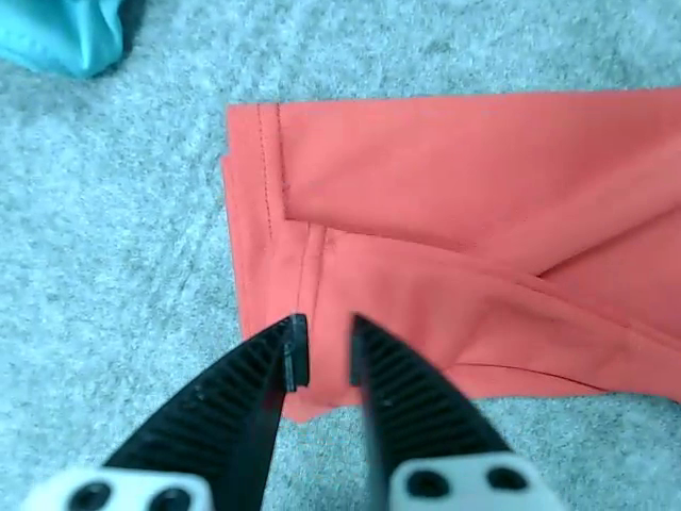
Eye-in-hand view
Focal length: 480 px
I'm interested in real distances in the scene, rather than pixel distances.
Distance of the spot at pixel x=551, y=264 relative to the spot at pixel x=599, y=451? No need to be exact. Roughly 10 centimetres
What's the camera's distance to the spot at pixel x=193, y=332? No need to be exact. Roughly 19 centimetres
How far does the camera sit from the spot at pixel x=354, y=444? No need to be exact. Roughly 20 centimetres
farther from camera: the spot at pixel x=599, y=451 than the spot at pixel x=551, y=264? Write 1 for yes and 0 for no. 1
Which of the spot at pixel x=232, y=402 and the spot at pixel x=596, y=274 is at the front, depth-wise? The spot at pixel x=232, y=402
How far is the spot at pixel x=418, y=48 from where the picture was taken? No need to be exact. Roughly 17 centimetres
